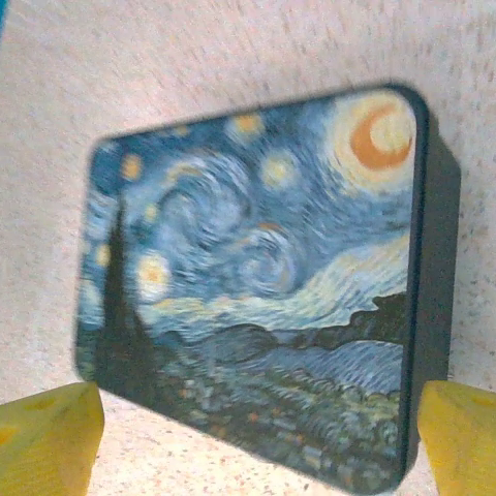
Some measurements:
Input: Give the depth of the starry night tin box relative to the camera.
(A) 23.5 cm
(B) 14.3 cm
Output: (B) 14.3 cm
